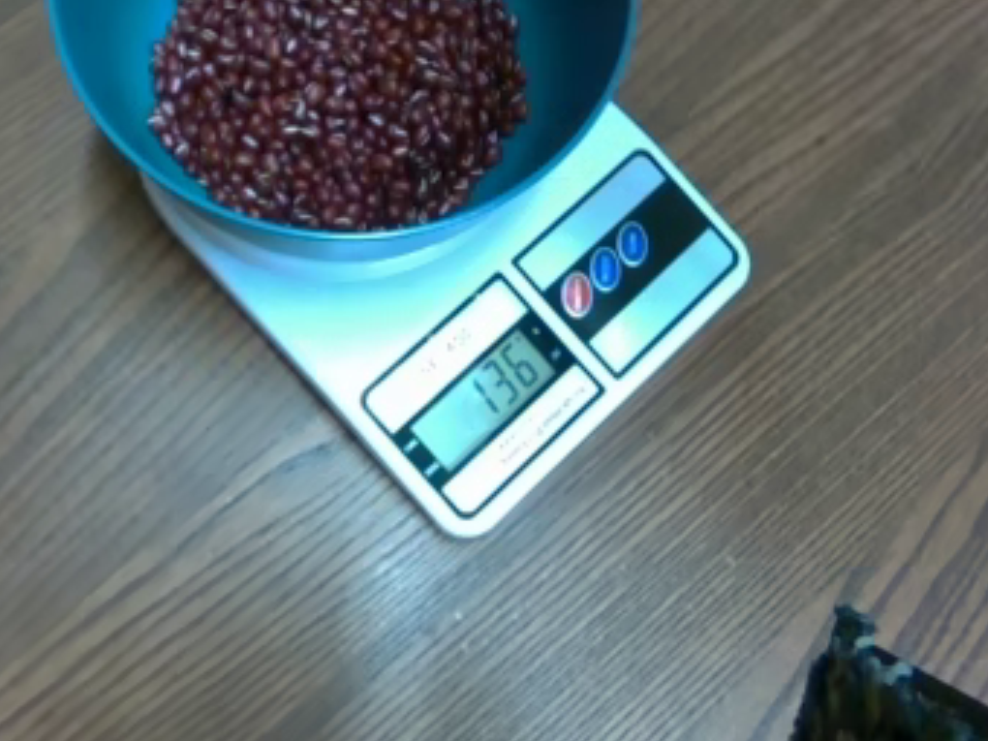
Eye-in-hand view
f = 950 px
Q: hand lined up w/ the white scale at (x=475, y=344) to within 35 mm?
A: No
Q: Give me the depth of the white scale. Roughly is fine.
A: 325 mm
